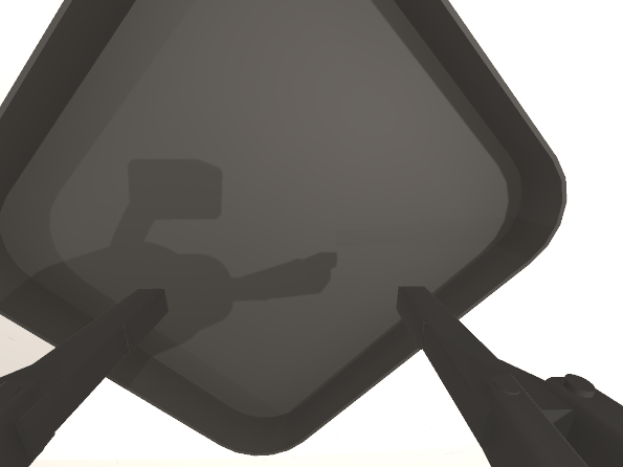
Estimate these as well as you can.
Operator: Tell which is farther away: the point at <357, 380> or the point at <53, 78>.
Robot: The more distant is the point at <357, 380>.
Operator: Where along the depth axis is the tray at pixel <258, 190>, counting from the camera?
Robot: It's roughly 15.7 centimetres from the lens.
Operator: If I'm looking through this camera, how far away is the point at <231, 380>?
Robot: Around 19.6 centimetres.
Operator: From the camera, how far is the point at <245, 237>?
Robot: Approximately 16.5 centimetres.
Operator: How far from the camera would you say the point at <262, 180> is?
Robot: Around 15.5 centimetres.
